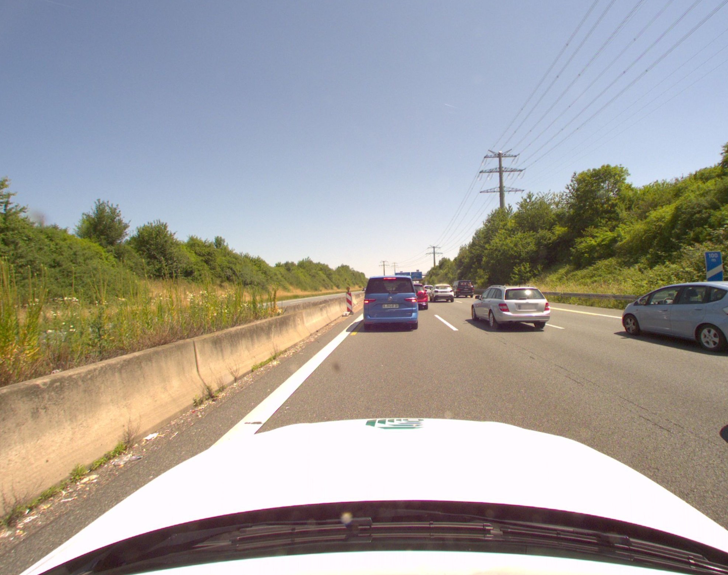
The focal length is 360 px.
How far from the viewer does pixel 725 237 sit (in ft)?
55.9

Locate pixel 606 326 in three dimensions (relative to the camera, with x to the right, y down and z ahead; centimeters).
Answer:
(822, 129, 1146)

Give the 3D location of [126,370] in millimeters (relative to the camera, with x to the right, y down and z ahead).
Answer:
(-2422, 843, 3886)

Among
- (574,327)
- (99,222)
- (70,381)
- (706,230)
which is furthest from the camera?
(99,222)

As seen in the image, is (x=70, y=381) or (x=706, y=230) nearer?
(x=70, y=381)

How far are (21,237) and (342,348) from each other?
3224 cm

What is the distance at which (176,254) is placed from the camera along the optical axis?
1834 inches

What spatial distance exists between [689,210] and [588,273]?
9251mm

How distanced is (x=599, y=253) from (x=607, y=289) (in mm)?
11439

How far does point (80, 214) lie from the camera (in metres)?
38.3

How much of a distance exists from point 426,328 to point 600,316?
8521 millimetres

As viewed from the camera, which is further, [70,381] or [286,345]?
[286,345]

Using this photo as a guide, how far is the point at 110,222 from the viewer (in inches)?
1521

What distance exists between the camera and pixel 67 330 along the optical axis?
4102 mm

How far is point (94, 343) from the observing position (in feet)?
14.1

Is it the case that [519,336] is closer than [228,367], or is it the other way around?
[228,367]

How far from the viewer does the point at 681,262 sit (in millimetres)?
18892

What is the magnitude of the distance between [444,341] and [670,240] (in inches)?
934

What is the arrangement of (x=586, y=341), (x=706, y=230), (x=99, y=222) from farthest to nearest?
(x=99, y=222)
(x=706, y=230)
(x=586, y=341)

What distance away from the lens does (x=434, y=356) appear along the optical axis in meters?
7.39

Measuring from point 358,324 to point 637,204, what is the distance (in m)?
35.1

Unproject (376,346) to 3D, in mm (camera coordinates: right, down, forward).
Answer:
(355, 1441, 8798)

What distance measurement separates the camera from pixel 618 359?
6.51 metres
